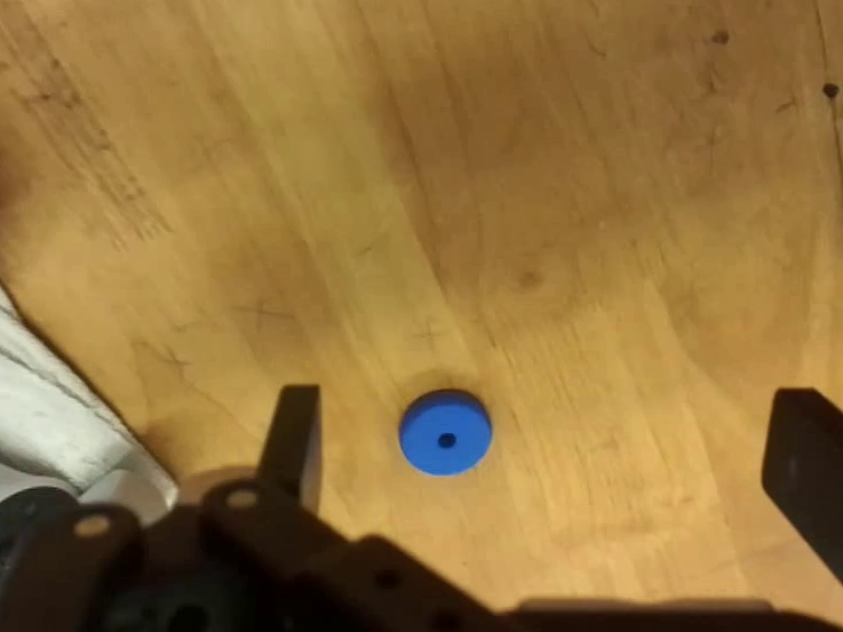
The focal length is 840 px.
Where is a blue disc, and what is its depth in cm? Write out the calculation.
Pixel: (444, 420)
Edge pixels: (399, 433), (491, 433)
Span in the image = 491 - 399 = 92 px
Physical span ≈ 3.7 cm
Depth = focal length × physical span / span in the image = 840 × 3.7 / 92 = 33.8 cm
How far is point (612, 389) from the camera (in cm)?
34.5
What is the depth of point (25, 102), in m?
0.271
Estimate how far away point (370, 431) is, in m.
0.344
